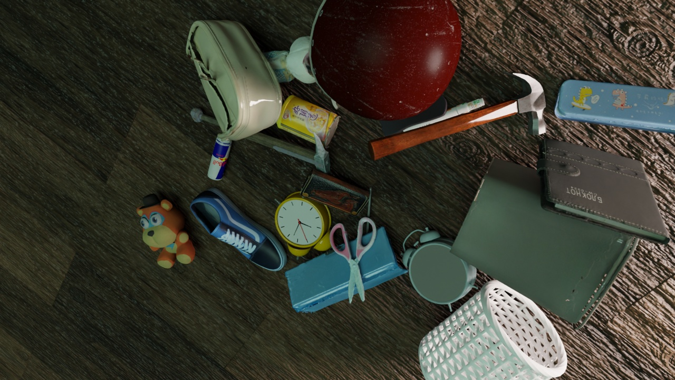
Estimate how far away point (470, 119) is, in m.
0.747
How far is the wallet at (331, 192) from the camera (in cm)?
93.7
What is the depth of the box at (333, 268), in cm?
99.0
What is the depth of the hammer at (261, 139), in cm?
94.6
